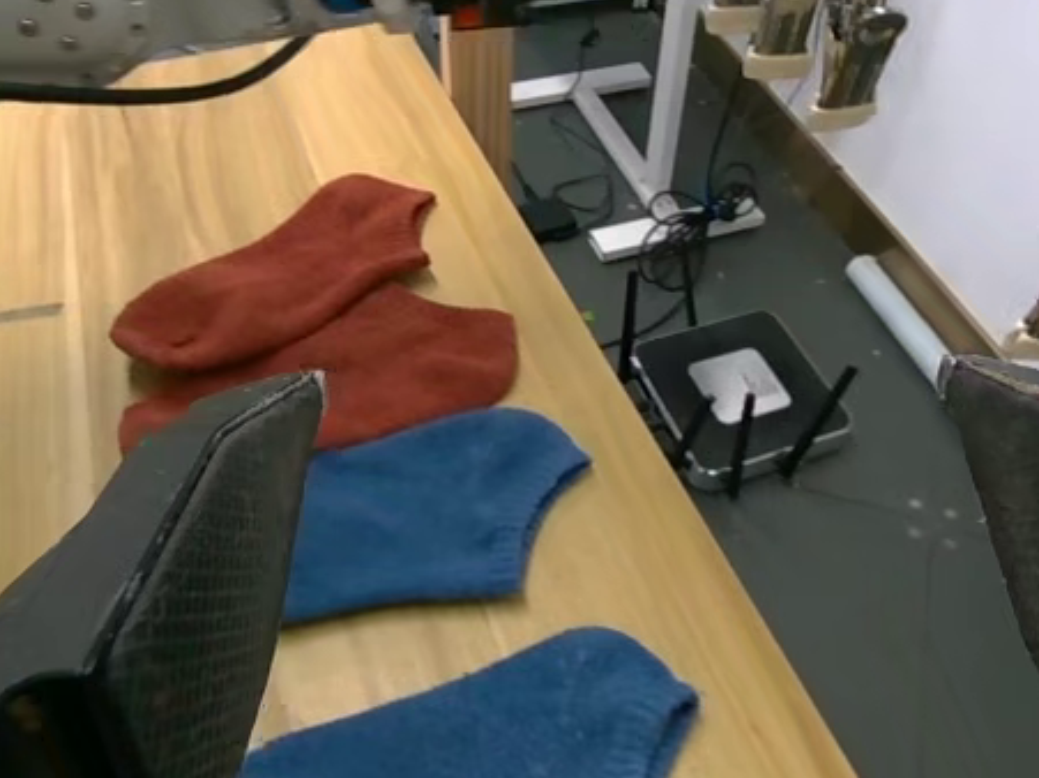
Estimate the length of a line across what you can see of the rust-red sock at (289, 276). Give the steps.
True span ≈ 18.4 cm
Opposite edges: (145, 360), (432, 194)
Span in the image = √((432 − 145)² + (360 − 194)²) = 332 px
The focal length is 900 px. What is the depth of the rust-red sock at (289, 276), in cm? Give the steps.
Distance = focal length × true span ÷ span in the image = 900 × 18.4 ÷ 332 = 49.9 cm
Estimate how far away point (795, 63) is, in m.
0.32
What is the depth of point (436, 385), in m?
0.44
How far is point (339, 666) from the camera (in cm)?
35.1
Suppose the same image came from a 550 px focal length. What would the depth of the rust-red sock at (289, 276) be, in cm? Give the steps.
Distance = focal length × true span ÷ span in the image = 550 × 18.4 ÷ 332 = 30.5 cm
